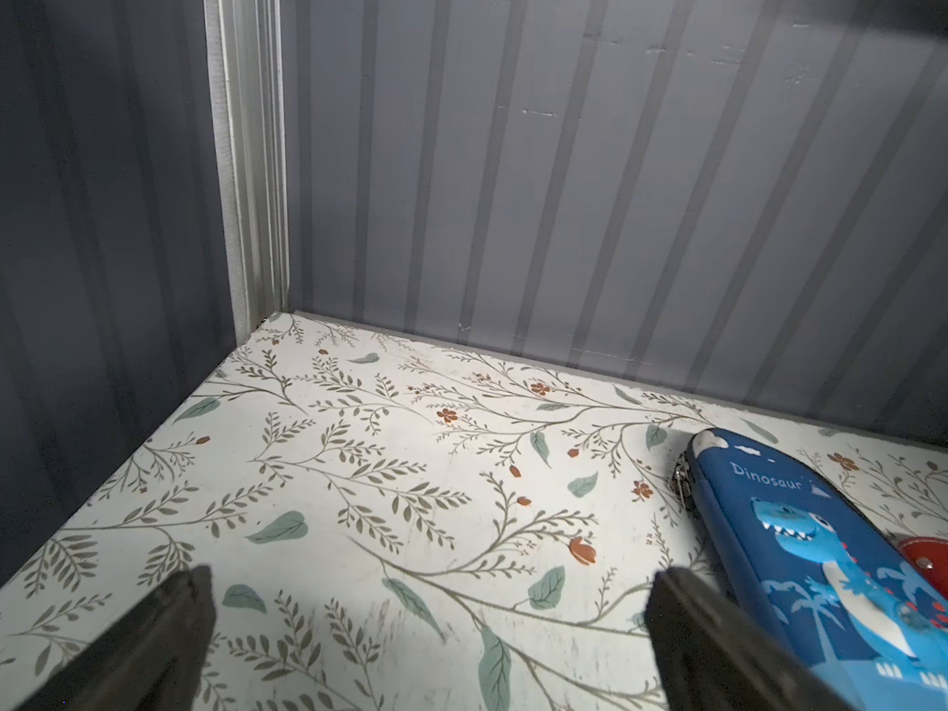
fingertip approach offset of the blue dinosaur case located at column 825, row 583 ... 8.9 centimeters
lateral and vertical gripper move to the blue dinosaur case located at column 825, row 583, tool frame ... 19.9 centimeters right and 12.0 centimeters down
